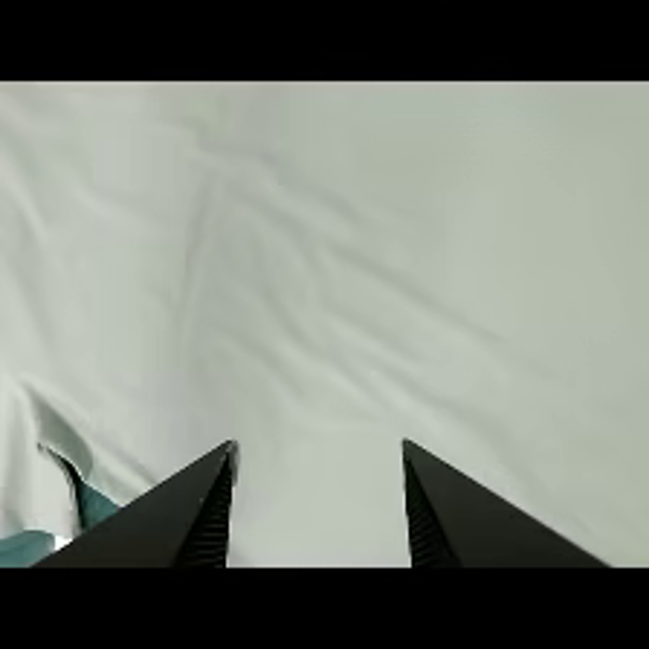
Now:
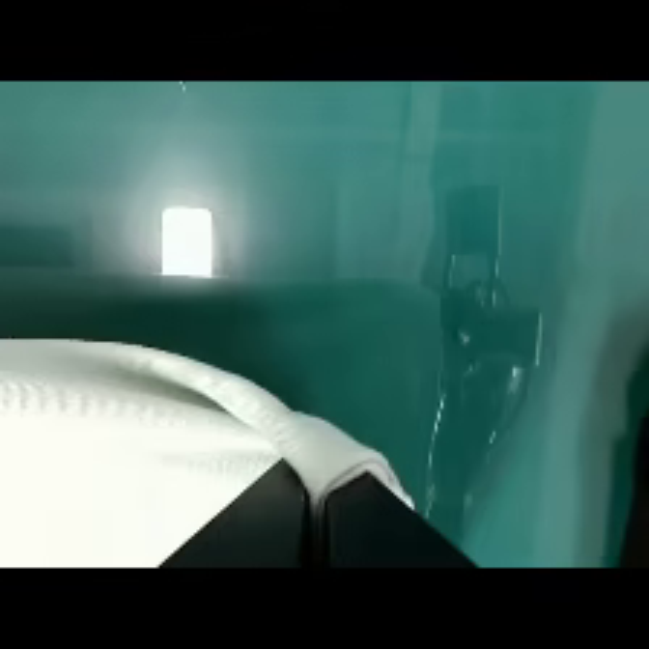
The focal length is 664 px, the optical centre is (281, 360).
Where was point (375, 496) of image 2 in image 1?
on the gripper
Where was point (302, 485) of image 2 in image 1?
on the gripper
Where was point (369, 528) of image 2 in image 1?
on the gripper
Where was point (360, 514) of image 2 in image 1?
on the gripper
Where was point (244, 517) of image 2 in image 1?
on the gripper
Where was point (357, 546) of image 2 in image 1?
on the gripper
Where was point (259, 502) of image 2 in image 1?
on the gripper
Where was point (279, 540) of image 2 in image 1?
on the gripper
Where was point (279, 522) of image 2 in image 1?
on the gripper
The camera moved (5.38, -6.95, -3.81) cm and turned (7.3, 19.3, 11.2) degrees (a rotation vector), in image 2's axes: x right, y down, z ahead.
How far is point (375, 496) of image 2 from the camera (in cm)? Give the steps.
Match in image 1: it moves with the camera, so can't triangulate
Estimated depth ≈ 13.2 cm
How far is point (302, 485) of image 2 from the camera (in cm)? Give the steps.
Match in image 1: it moves with the camera, so can't triangulate
Estimated depth ≈ 13.8 cm
